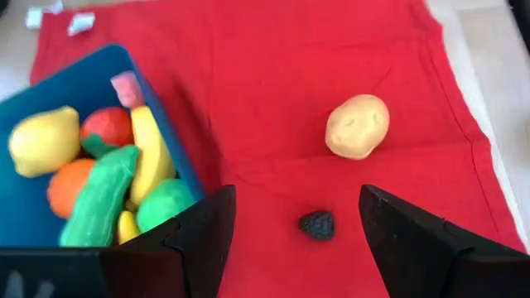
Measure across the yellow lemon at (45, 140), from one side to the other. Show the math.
Actual span ~ 4.9 cm
Edges: (38, 113), (54, 171)
Span in pixels = sqrt((54 - 38)**2 + (171 - 113)**2) = 60 px
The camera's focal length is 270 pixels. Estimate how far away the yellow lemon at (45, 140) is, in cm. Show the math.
Distance = focal length * actual span / span in pixels = 270 * 4.9 / 60 = 22.1 cm
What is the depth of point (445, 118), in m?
0.227
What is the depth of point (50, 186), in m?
0.214
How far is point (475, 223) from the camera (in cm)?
19.6
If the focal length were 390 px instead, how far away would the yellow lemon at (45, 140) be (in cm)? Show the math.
Distance = focal length * actual span / span in pixels = 390 * 4.9 / 60 = 31.9 cm
